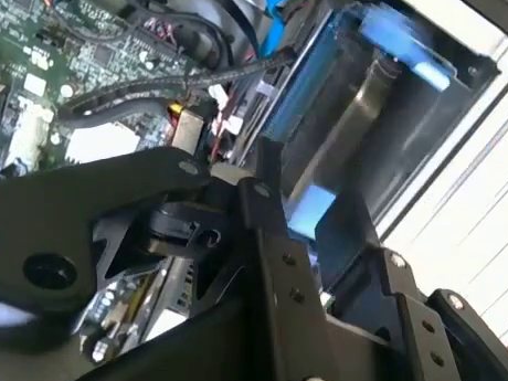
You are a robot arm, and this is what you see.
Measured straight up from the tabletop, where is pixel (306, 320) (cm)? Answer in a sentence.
Measured up from the tabletop, pixel (306, 320) is at 27.2 centimeters.
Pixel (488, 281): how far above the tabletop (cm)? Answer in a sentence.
Measured up from the tabletop, pixel (488, 281) is at 0.0 centimeters.
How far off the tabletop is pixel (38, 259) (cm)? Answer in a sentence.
Pixel (38, 259) is 27.5 centimeters above the tabletop.
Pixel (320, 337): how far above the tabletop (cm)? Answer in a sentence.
Measured up from the tabletop, pixel (320, 337) is at 27.5 centimeters.
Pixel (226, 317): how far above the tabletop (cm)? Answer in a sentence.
Measured up from the tabletop, pixel (226, 317) is at 27.0 centimeters.
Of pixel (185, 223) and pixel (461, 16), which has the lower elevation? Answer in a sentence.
Of pixel (185, 223) and pixel (461, 16), pixel (461, 16) is lower.
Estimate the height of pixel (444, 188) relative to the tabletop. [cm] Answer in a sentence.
Relative to the tabletop, the height of pixel (444, 188) is 0.0 centimeters.
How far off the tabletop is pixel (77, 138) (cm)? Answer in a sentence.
Pixel (77, 138) is 2.0 centimeters above the tabletop.
